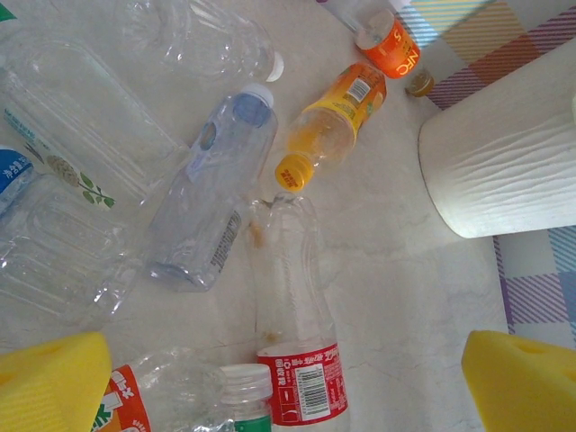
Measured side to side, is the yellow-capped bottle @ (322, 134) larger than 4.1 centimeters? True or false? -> true
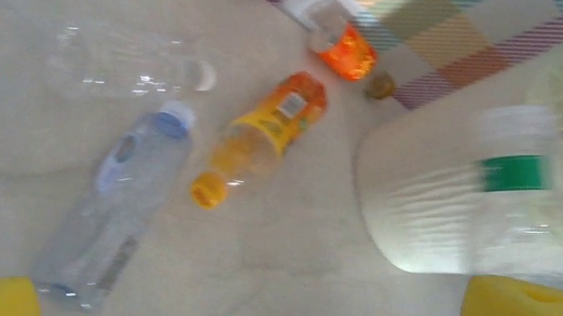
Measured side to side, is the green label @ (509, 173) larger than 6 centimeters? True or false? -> false
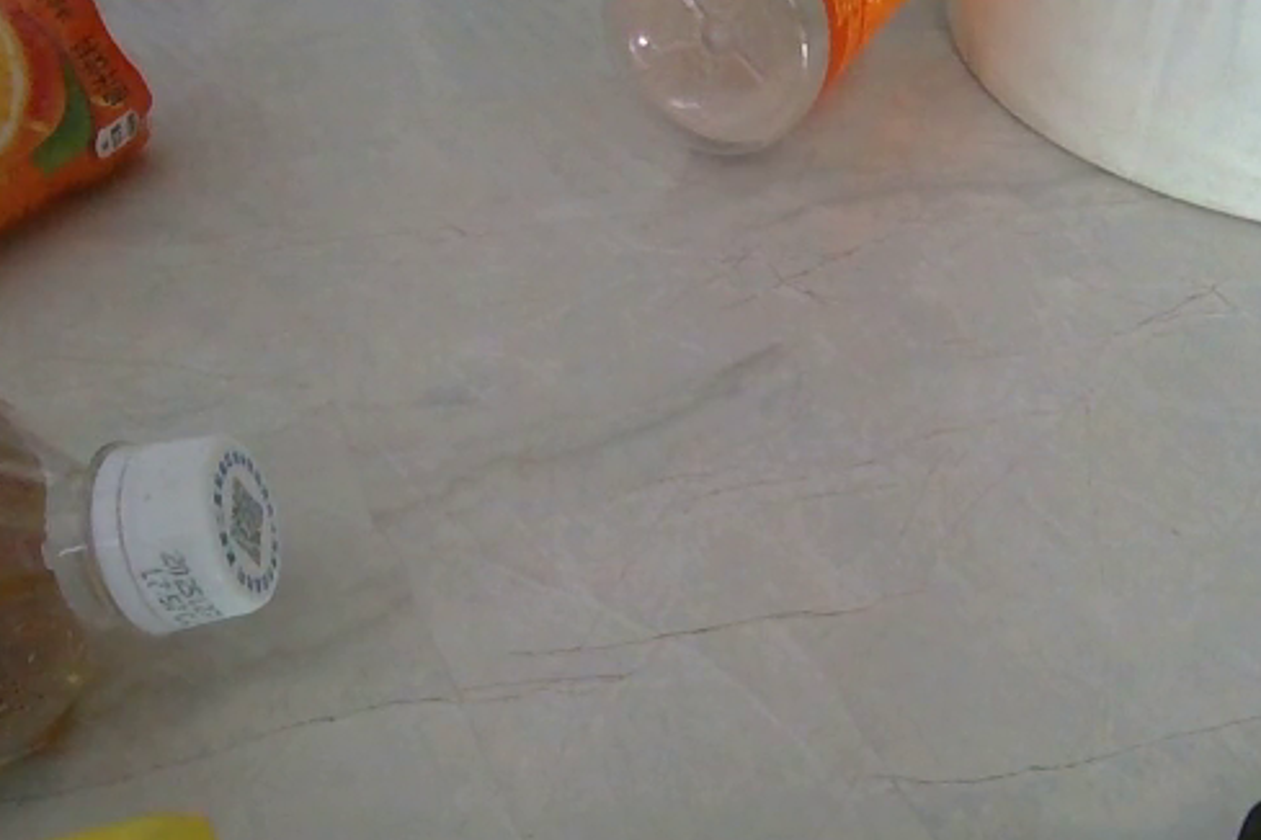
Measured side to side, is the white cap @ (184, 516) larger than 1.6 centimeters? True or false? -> true
